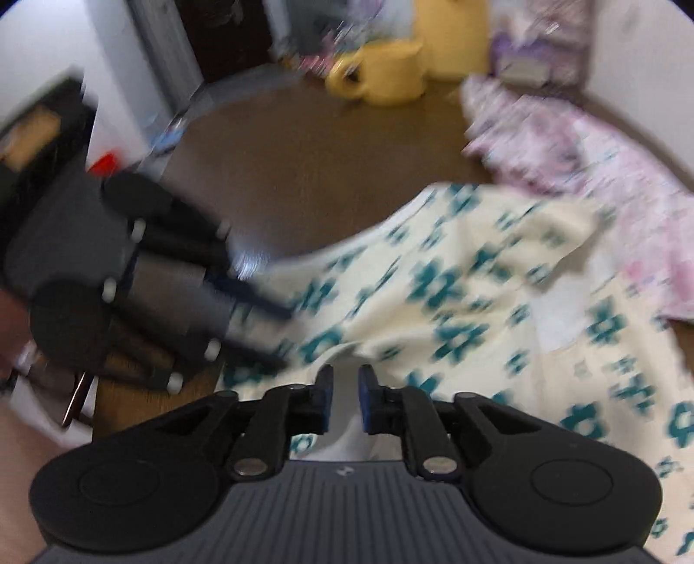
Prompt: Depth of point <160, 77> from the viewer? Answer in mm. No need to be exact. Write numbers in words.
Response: Two thousand two hundred eighteen millimetres

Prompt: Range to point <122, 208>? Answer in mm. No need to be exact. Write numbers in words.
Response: One hundred fifty-six millimetres

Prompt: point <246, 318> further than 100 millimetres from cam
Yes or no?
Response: Yes

